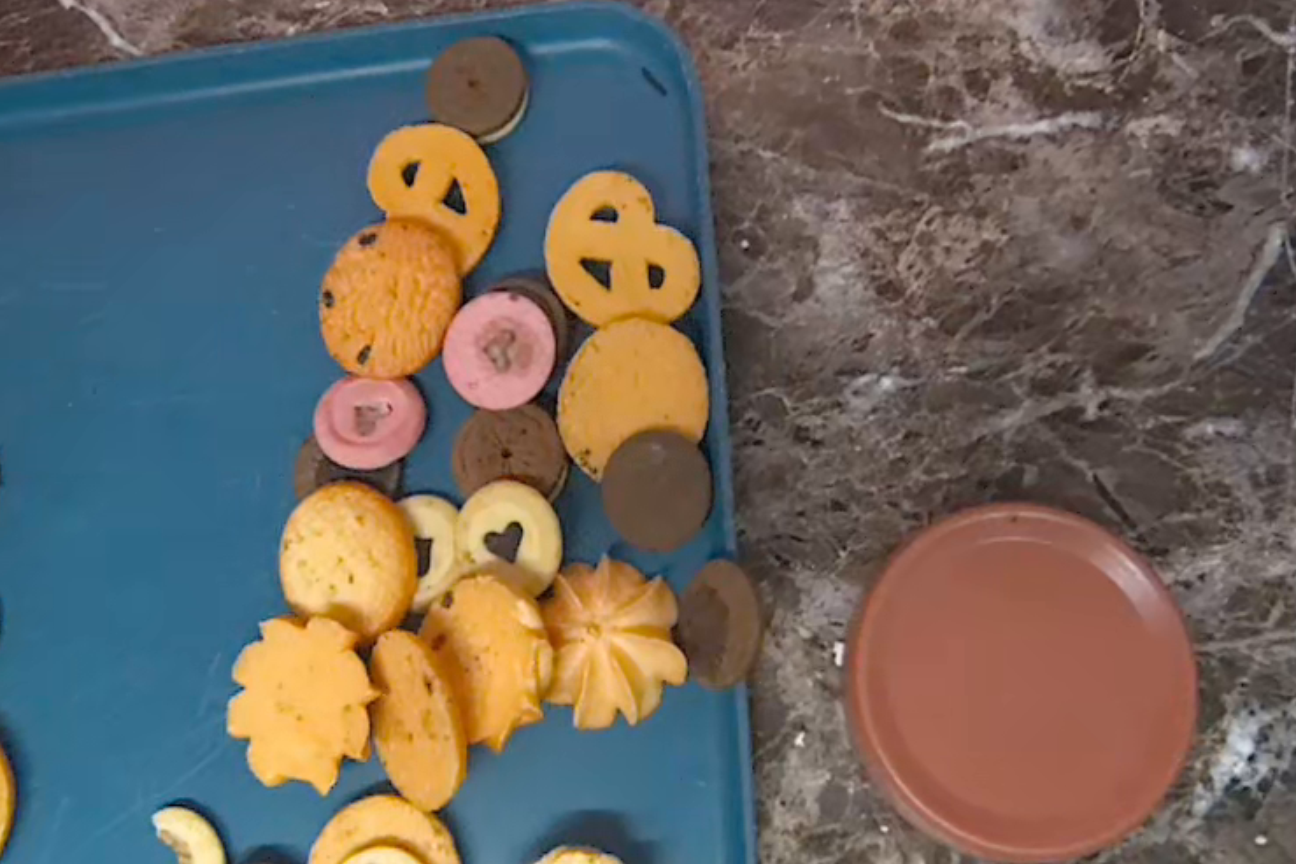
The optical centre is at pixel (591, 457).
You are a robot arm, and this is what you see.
**Estimate the camera-relative 3D coordinates of the terracotta lid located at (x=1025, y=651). Units: m. Axes: x right, y up, z backward.**
(0.105, -0.037, -0.287)

